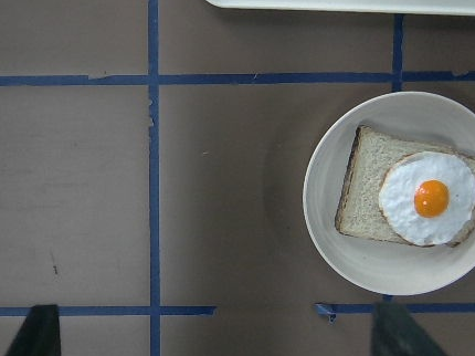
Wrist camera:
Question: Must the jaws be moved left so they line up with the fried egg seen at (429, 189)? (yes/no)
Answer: no

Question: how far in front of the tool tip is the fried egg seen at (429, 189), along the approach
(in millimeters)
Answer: approx. 325mm

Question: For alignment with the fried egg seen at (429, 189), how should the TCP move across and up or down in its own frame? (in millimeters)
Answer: 234mm right / 31mm down

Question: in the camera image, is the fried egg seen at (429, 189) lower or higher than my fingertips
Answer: higher

